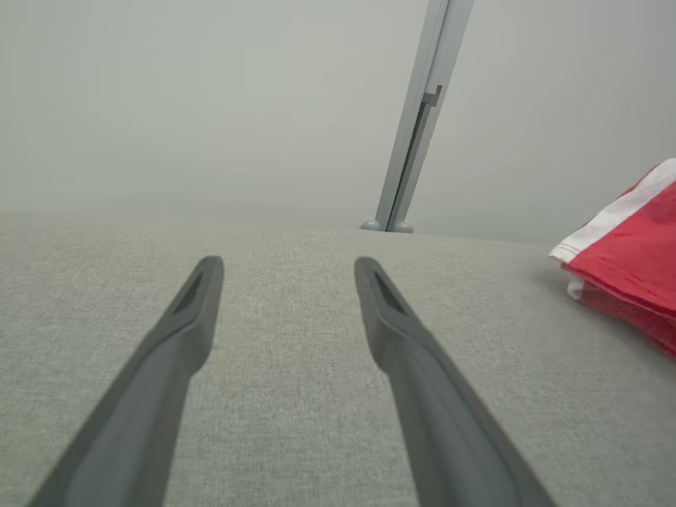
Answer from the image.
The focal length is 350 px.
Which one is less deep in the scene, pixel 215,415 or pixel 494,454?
Closer: pixel 494,454
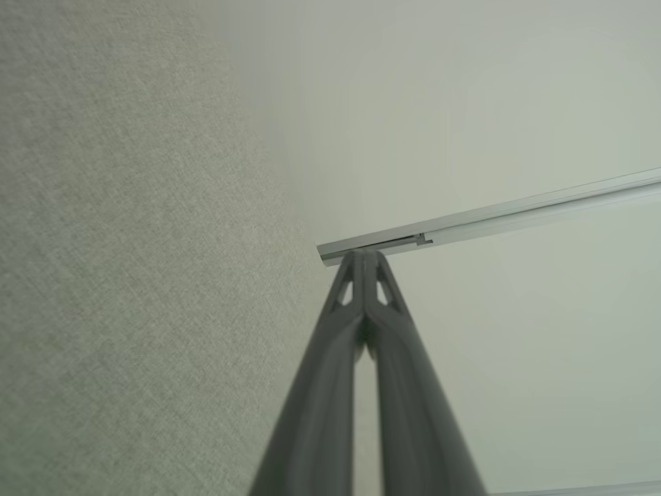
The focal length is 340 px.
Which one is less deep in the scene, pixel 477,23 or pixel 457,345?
Closer: pixel 477,23
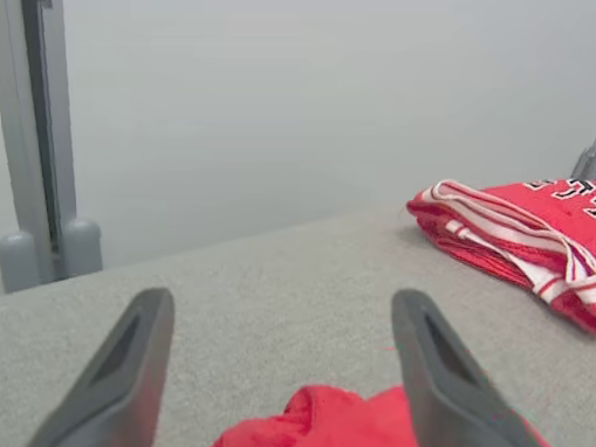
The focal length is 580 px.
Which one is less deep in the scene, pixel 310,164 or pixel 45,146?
Closer: pixel 45,146
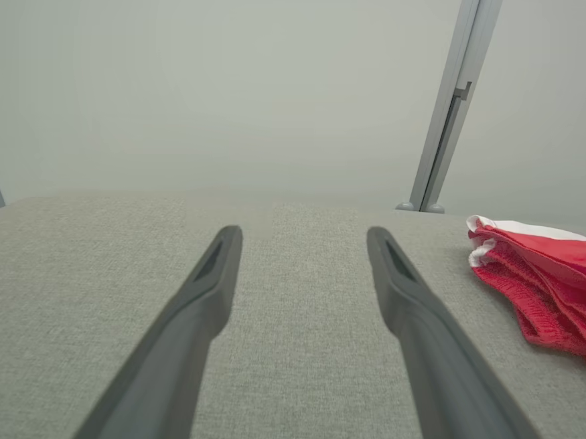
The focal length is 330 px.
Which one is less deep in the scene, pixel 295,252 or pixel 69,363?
Closer: pixel 69,363
